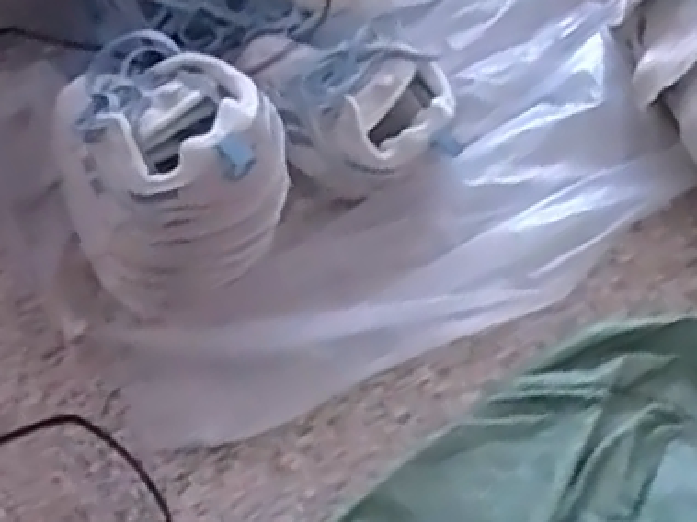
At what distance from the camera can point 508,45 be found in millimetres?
1083

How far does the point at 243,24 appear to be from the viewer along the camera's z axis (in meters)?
1.07

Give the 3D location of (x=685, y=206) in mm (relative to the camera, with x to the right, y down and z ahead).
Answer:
(326, -52, 1009)

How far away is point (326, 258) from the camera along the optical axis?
983 mm

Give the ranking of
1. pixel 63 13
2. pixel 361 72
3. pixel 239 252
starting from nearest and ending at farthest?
pixel 239 252 < pixel 361 72 < pixel 63 13

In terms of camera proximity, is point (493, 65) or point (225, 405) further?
point (493, 65)

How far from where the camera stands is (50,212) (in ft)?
3.30

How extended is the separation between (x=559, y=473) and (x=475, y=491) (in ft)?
0.23

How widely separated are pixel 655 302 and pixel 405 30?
1.275 ft

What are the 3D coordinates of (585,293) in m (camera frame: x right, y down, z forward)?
(0.219, 0.030, 0.967)

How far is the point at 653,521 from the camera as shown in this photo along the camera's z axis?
82.4 cm

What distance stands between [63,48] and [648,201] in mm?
601

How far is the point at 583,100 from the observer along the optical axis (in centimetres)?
100.0

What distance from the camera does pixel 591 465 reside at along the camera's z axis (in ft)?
2.77

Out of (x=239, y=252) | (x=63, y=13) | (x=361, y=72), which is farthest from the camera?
(x=63, y=13)

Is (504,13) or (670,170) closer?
(670,170)

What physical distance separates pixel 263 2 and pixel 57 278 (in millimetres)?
351

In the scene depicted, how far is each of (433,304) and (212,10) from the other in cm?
38.7

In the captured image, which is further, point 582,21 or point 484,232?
point 582,21

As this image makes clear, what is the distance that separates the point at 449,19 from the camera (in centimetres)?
110.6

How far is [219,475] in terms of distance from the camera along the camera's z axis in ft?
2.85

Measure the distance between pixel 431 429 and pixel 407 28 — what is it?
45.6cm

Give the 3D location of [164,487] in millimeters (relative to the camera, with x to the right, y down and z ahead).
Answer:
(-149, 185, 864)
